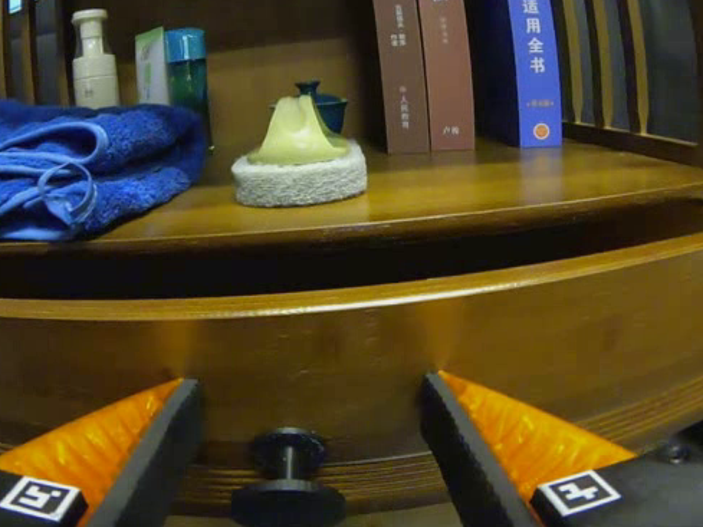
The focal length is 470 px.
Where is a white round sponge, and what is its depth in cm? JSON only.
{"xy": [322, 181], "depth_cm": 22.7}
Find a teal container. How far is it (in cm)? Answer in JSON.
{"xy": [189, 91], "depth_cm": 40.3}
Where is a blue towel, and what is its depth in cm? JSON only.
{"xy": [29, 170], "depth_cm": 19.5}
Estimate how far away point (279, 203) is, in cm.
22.9
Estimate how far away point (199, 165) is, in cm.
33.6
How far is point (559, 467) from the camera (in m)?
0.075
